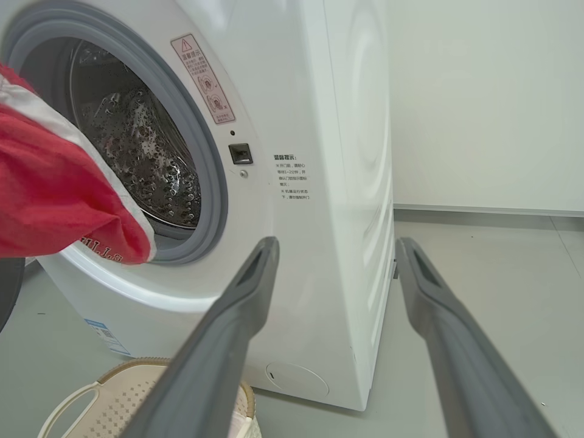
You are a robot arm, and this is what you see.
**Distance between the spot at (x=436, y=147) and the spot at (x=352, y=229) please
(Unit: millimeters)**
606

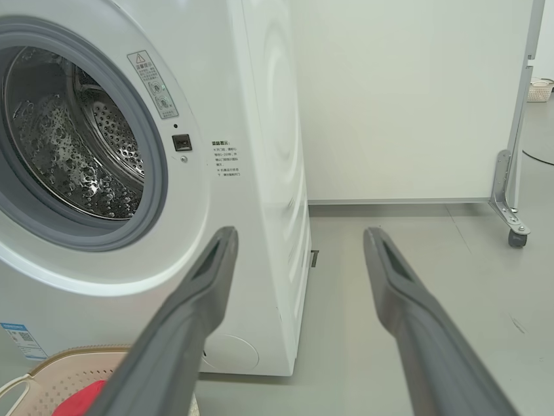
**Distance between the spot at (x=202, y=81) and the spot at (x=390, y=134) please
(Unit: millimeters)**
752

